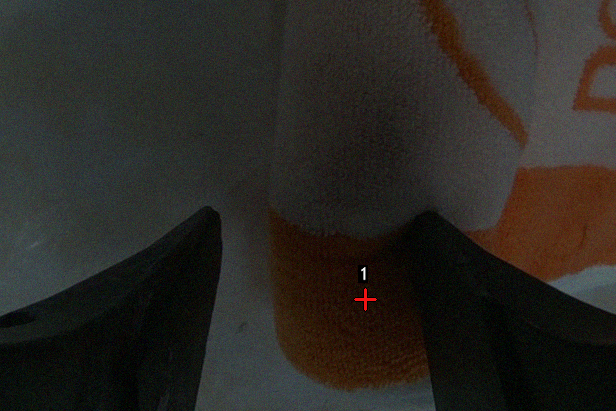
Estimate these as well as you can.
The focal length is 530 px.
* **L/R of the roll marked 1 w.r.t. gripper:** right
